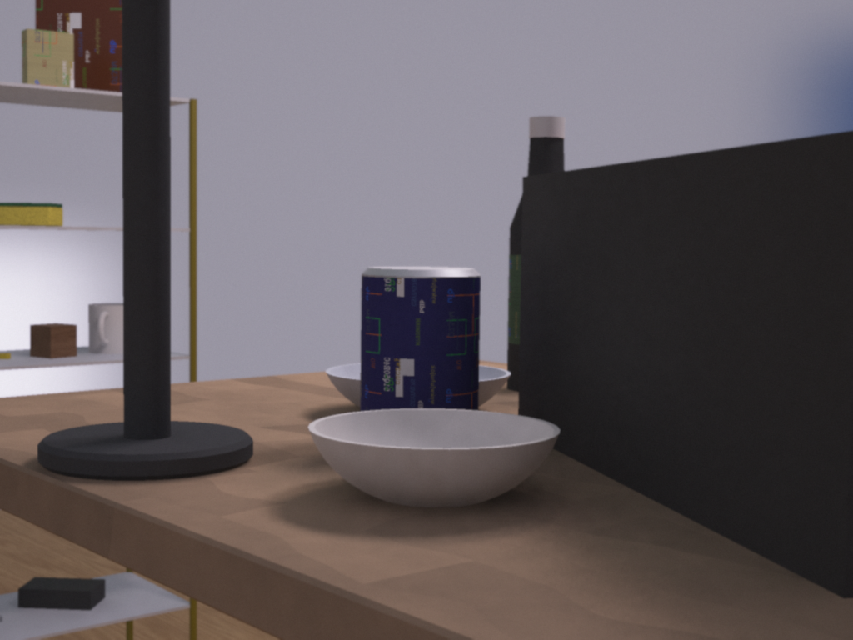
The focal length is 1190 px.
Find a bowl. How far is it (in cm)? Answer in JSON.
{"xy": [433, 467], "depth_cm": 53.9}
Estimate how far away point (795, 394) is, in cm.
46.6
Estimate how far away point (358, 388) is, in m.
0.82
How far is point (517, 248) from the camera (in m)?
1.00
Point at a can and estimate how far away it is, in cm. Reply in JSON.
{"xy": [420, 338], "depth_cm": 70.6}
